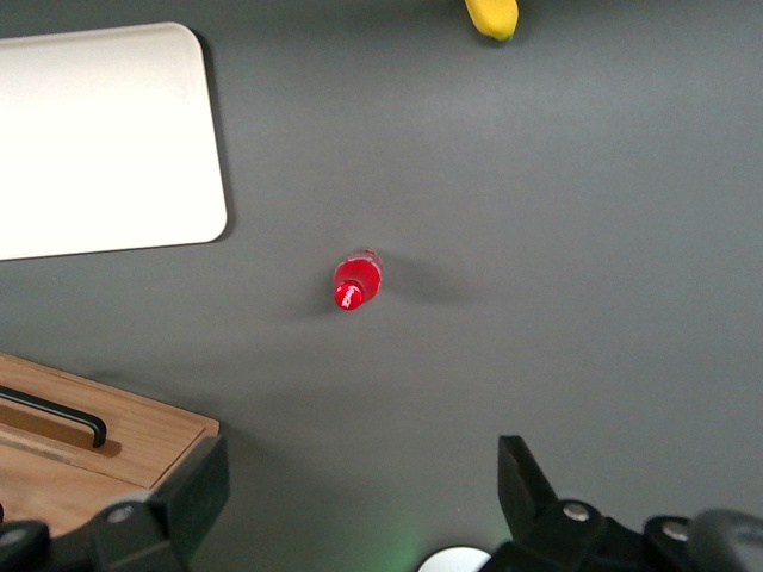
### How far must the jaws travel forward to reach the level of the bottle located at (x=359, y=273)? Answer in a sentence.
Depth-wise, along the approach, the bottle located at (x=359, y=273) lies in front of the fingers by 35.2 centimetres.

